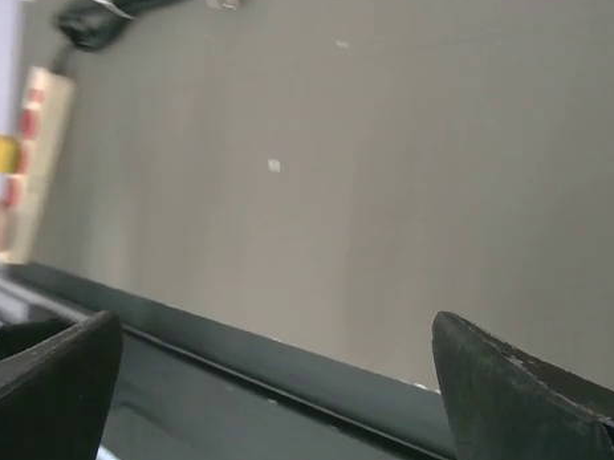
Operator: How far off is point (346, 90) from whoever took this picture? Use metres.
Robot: ~0.324 metres.
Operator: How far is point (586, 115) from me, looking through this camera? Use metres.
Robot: ~0.232 metres.
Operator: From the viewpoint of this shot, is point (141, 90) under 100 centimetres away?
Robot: Yes.
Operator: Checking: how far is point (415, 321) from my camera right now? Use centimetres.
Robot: ~28.1 centimetres.
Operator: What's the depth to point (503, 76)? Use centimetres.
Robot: ~25.9 centimetres.
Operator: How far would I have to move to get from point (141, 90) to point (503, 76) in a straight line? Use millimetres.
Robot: ~346 millimetres.
